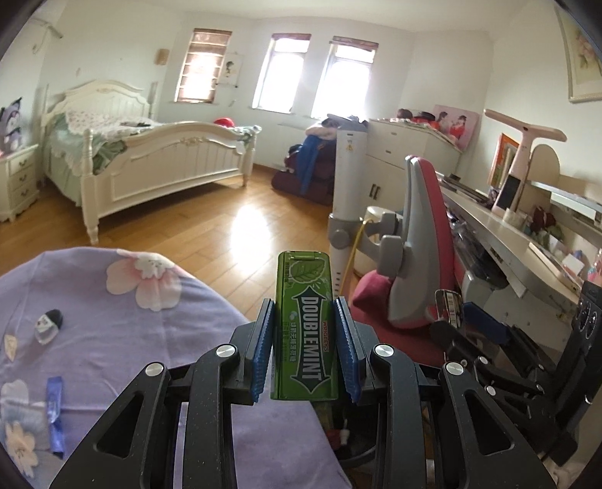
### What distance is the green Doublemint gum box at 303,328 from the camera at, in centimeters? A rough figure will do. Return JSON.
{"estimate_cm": 10}

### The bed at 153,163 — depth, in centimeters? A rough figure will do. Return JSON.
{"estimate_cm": 133}

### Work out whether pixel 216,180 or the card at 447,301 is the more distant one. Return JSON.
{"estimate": "pixel 216,180"}

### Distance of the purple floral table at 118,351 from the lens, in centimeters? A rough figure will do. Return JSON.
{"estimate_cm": 17}

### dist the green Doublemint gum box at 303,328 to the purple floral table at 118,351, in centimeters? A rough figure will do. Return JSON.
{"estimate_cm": 22}

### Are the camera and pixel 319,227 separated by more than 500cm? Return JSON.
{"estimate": false}

